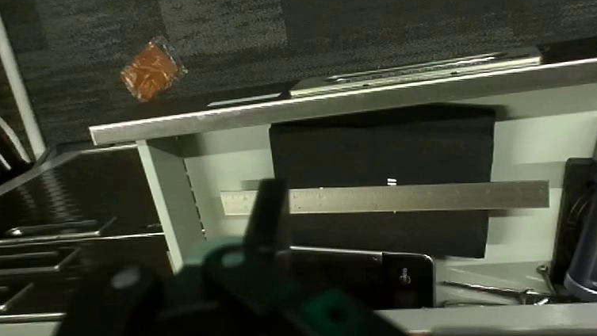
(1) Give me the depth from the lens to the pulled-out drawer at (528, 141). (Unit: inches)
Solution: I'd say 21.3 in.
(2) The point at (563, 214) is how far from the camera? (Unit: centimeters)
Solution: Maybe 53.8 cm.
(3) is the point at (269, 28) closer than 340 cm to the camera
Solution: Yep
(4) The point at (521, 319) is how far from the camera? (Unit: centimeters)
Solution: 50.1 cm.
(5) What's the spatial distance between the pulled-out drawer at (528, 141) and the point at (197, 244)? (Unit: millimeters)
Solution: 360 mm
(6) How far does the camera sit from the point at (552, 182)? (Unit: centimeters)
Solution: Looks like 55.0 cm.
